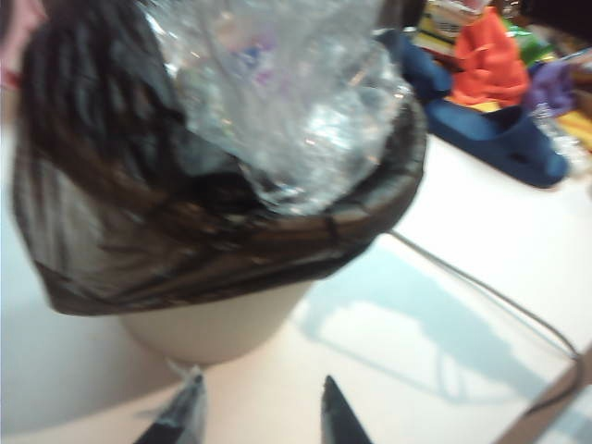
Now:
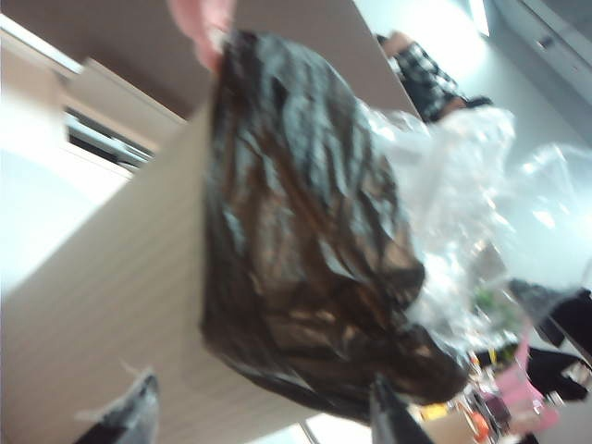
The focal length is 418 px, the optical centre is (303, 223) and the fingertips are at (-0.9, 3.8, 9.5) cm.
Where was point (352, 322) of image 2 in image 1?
[186, 241]
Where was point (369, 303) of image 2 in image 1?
[186, 222]
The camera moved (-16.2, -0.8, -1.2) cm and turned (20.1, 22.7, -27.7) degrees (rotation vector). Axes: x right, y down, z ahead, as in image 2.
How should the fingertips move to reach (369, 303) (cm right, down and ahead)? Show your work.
In image 1: (186, 222)
Lens distortion: small
Without the rotation = (186, 222) rotated by (-20.1, -22.7, 27.7) degrees = (-53, 268)
Shift in x = -53 - 369 = -422 px
Pixels from centre = -53 - 303 = -356 px
Depth = (focal length × move right - pixels from centre × move ahead) / shift = (418 × (-16.2) - (-356) × (-1.2)) / (-422) = (-6771.6 - 427.2) / (-422) = -7198.8 / (-422) = 17.1 cm
Right of the camera = (x - centre x) × depth / focal length = (369 - 303) × 17.1 / 418 = 2.7 cm
Down from the camera = (y - centre y) × depth / focal length = (303 - 223) × 17.1 / 418 = 3.3 cm
From the fingertips = (right, down, depth) - fingertips = (2.7, 3.3, 17.1) - (-0.9, 3.8, 9.5) = (3.6, -0.5, 7.6) cm
Between the fingers? no
